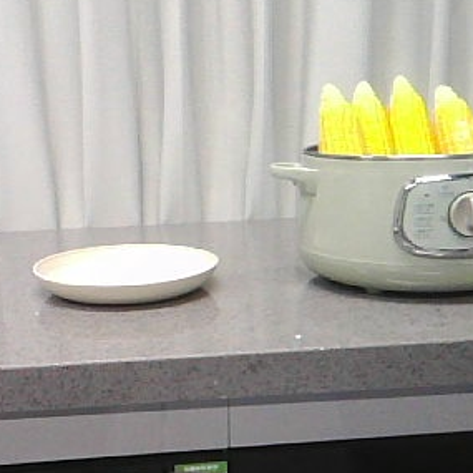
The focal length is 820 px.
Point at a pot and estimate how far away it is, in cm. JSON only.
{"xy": [390, 223], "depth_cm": 75.5}
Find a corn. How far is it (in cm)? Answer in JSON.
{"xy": [460, 135], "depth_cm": 87.6}
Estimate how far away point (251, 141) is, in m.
1.241
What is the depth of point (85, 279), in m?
0.894
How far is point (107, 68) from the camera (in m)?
1.195
